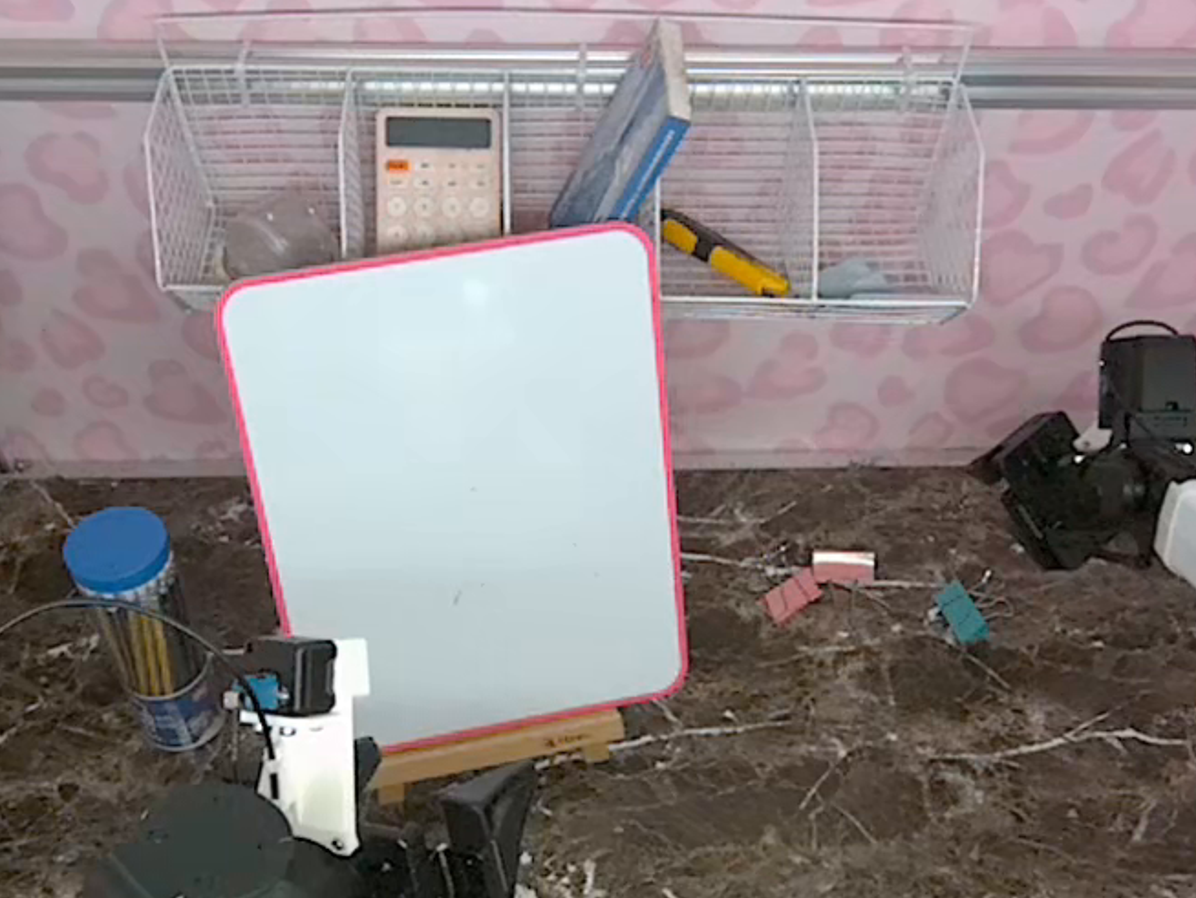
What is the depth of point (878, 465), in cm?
126.0
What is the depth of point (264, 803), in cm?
50.3
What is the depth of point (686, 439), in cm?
126.0
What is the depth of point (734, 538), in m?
1.182
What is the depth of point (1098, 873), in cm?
97.3
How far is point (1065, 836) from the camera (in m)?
0.995
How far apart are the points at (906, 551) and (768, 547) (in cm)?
11.8
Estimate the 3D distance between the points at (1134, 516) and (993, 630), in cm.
28.8
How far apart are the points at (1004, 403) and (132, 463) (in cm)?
80.2
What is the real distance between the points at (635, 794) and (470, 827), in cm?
45.2
